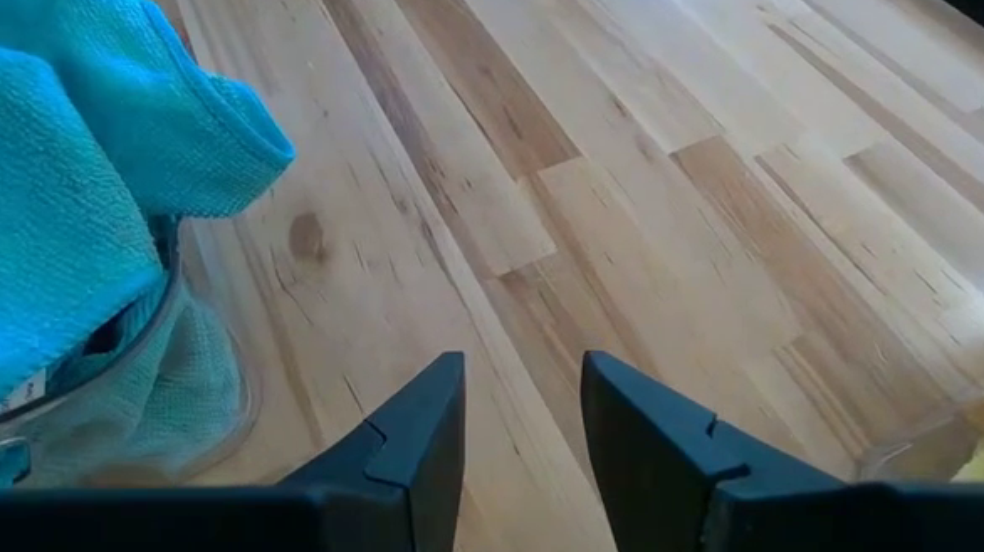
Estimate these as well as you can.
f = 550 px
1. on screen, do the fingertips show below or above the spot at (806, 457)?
above
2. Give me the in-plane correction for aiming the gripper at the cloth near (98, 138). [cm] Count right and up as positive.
-11.5, 4.1
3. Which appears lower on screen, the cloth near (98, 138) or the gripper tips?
the gripper tips
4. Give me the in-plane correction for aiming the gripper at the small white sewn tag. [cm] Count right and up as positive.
-11.2, -1.0
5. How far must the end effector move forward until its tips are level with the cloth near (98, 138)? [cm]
5.6
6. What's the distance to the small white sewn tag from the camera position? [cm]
12.1
